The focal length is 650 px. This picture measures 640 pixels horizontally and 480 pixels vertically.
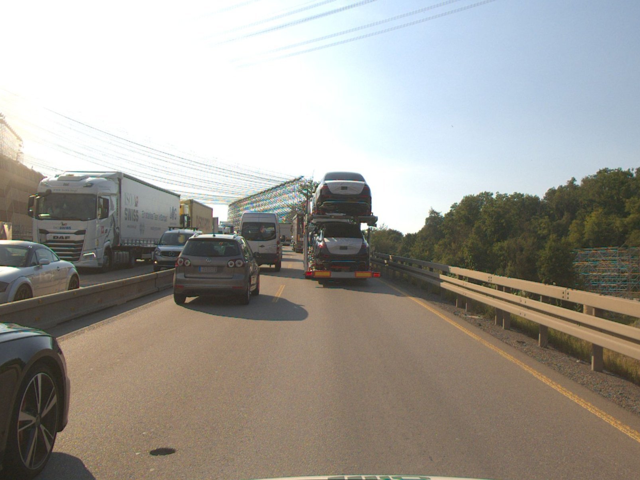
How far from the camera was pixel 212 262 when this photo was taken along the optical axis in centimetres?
1445

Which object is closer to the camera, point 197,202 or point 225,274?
point 225,274

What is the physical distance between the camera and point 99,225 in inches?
986

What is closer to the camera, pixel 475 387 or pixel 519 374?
pixel 475 387

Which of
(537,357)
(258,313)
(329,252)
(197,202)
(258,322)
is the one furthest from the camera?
(197,202)

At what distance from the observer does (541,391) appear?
261 inches

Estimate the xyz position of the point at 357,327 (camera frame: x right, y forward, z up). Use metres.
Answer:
(0.66, 11.36, -1.47)

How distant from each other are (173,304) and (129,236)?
15140 mm

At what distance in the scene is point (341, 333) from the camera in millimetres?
10666

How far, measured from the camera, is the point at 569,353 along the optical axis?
941cm

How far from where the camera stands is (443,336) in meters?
10.4

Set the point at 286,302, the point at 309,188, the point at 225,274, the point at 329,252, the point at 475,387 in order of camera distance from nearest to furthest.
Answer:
the point at 475,387 → the point at 225,274 → the point at 286,302 → the point at 329,252 → the point at 309,188

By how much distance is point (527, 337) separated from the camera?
1078 centimetres

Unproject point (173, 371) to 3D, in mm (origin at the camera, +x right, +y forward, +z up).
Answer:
(-1705, 7569, -1447)

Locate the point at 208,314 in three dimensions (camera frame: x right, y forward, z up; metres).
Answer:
(-2.24, 13.07, -1.43)

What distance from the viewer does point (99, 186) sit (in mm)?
25347

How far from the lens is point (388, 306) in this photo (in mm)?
15119

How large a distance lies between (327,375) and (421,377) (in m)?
1.06

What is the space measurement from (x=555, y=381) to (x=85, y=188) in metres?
21.6

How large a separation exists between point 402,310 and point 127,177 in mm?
18175

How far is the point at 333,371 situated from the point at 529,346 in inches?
145

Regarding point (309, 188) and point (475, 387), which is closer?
point (475, 387)

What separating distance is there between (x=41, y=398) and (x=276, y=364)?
4.04m
